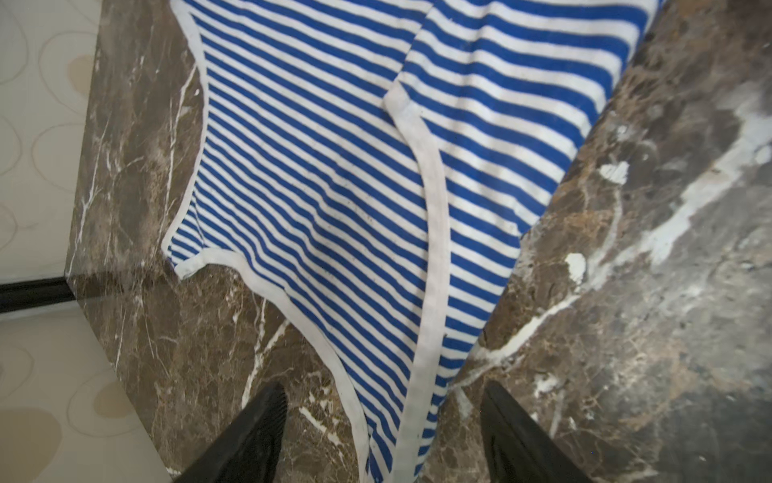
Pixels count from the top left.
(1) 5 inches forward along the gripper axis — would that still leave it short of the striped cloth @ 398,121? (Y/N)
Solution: N.
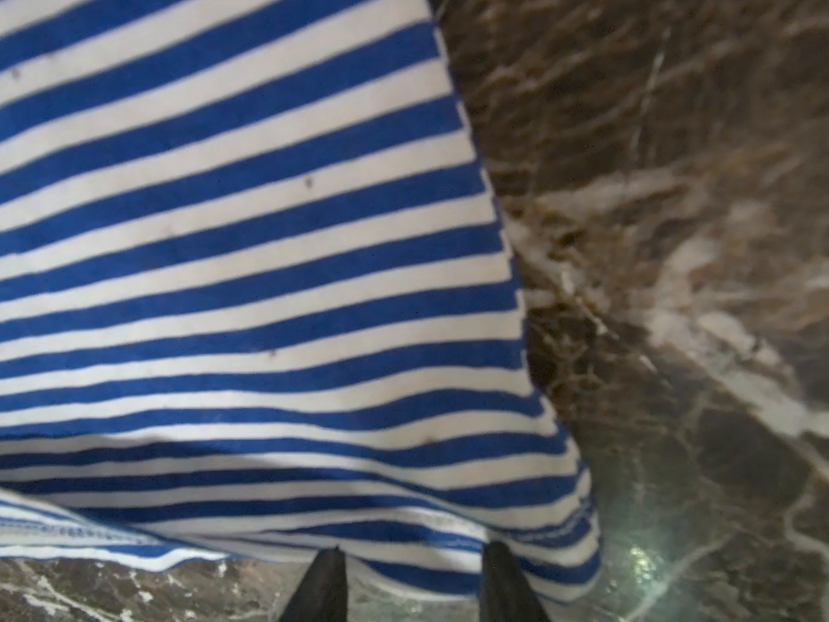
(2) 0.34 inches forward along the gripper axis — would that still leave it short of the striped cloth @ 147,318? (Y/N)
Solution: Y.
